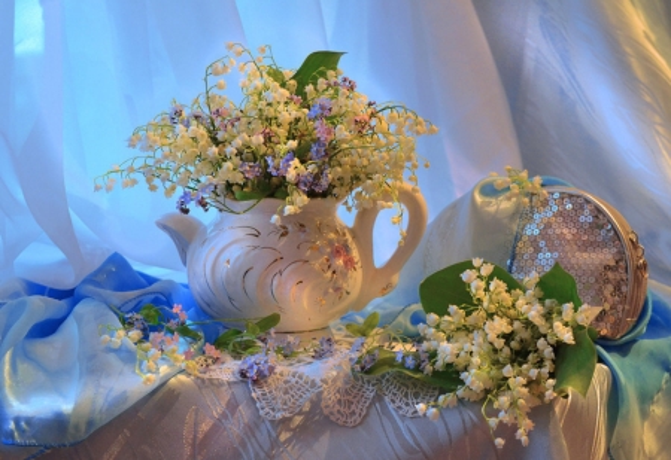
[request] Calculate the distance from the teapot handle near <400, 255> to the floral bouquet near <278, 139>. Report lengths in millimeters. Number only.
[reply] 181
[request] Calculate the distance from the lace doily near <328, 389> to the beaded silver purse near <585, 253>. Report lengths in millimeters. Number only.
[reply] 290
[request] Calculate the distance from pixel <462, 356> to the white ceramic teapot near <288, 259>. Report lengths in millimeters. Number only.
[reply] 182
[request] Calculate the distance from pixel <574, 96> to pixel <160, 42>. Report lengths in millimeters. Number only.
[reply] 516
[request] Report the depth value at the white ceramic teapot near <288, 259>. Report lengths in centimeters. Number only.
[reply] 102.7
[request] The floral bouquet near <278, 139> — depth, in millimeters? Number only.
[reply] 1011
